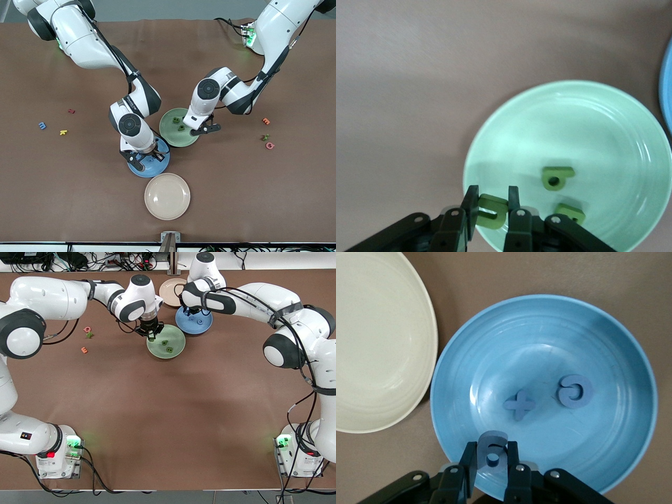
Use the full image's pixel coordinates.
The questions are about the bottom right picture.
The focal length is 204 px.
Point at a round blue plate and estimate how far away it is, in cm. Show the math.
Location: (609, 357)
Endpoints: (436, 364), (657, 410)
Apparent size = sqrt((657 - 436)^2 + (410 - 364)^2) = 226 px
Actual size: about 19.2 cm
Depth = focal length * actual size / apparent size = 204 * 19.2 / 226 = 17.3 cm
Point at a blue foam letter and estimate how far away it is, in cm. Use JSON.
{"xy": [493, 447], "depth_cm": 13.9}
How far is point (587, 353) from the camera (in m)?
0.187
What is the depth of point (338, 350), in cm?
22.5
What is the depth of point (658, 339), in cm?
18.2
